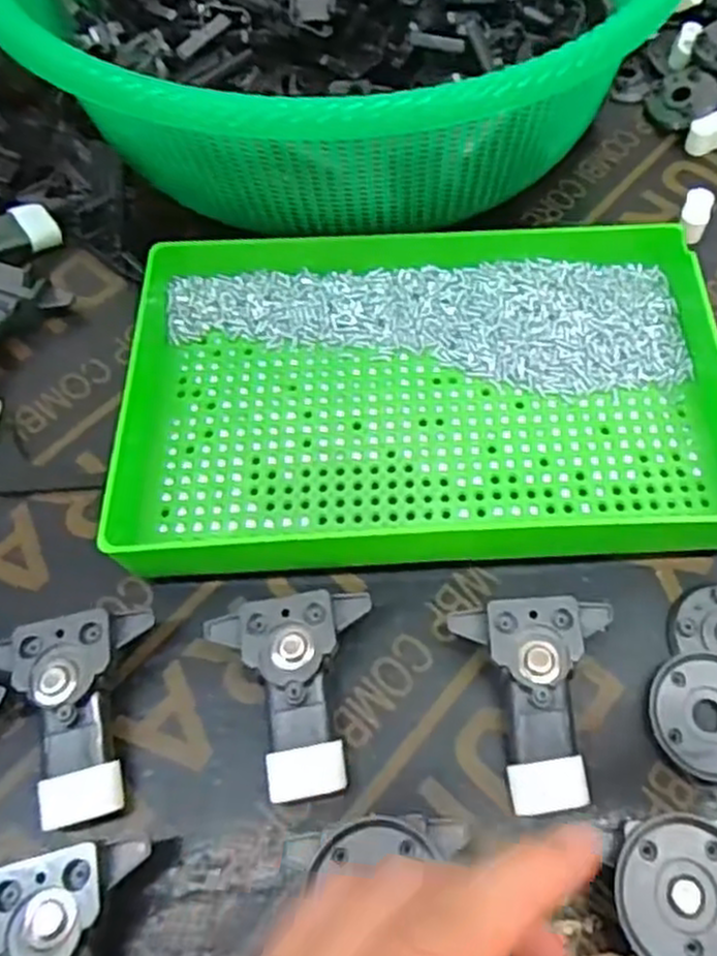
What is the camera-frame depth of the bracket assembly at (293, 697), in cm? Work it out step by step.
Opposite edges: (289, 595), (289, 804)
True size across the view ≈ 7.4 cm
Apparent size = 804 − 595 = 209 px
Focal length ≈ 780 px
Depth = focal length × true size ÷ apparent size = 780 × 7.4 ÷ 209 = 27.6 cm
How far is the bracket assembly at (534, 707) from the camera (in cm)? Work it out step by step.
Opposite edges: (529, 597), (529, 817)
True size across the view ≈ 7.7 cm
Apparent size = 817 − 597 = 220 px
Depth = focal length × true size ÷ apparent size = 780 × 7.7 ÷ 220 = 27.3 cm
